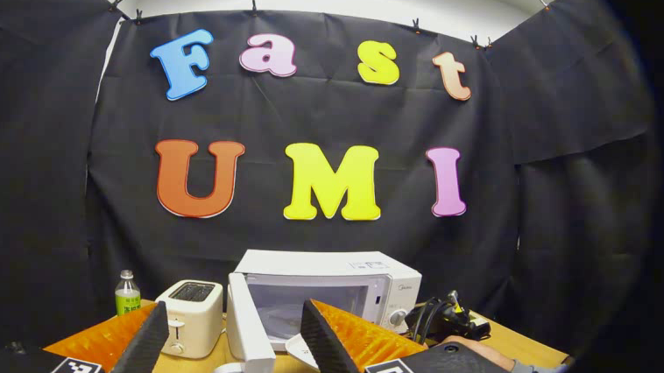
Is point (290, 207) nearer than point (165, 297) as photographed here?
No

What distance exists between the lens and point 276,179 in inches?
36.67

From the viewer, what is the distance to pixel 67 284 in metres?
0.56

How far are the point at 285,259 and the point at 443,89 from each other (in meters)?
1.05

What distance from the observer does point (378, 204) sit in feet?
3.32

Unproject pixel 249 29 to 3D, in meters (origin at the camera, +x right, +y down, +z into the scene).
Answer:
(-0.294, -0.754, 0.970)

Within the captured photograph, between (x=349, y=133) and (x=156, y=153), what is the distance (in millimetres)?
703

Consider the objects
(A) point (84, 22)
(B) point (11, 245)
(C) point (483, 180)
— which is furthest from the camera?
(C) point (483, 180)

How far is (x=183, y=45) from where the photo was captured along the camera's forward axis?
2.890 feet

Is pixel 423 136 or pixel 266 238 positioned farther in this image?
pixel 423 136

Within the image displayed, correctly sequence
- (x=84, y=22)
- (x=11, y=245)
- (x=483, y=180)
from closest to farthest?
1. (x=11, y=245)
2. (x=84, y=22)
3. (x=483, y=180)

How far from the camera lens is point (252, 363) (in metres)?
0.21

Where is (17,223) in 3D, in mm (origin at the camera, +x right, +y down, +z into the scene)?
(-839, 132, 389)

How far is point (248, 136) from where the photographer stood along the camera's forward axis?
92.5cm

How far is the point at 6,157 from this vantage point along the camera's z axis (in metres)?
0.35

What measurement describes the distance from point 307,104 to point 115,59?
825mm

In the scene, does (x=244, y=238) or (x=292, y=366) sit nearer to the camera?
(x=292, y=366)

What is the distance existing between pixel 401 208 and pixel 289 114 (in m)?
0.57

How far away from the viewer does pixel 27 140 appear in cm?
42.4

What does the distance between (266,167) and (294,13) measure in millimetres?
811

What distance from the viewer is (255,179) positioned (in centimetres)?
91.1

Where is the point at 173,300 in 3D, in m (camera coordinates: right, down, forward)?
(-0.300, 0.269, 0.453)

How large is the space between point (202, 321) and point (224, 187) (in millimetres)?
537
